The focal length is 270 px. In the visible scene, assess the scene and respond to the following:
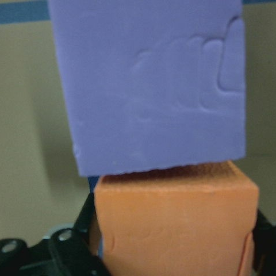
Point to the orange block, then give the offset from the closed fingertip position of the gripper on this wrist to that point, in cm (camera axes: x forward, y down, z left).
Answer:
[177,224], offset (-6.1, -0.6, 0.3)

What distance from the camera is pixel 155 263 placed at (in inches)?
4.04

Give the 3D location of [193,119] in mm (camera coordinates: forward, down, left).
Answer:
(78, -5, -16)

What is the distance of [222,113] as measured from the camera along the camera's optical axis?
7.8 cm

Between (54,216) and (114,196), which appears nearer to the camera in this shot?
(114,196)

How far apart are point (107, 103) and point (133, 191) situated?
3.4cm

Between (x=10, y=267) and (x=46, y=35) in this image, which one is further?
(x=46, y=35)

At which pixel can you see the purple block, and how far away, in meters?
(155, 86), 0.076 meters

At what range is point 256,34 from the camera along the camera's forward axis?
0.140m

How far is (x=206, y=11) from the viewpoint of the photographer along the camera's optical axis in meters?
0.071

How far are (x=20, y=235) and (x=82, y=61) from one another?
13.7 cm

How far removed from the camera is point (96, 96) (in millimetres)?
77

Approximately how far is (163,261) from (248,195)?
4.1cm

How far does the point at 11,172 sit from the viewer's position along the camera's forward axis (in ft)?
0.526

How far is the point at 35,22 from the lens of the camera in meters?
0.142

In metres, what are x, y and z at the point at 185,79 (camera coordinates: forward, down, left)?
(0.076, -0.017, -0.013)

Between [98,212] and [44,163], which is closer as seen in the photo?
[98,212]

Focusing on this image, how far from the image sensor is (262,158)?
15.5 cm

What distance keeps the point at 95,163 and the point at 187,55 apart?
0.135ft
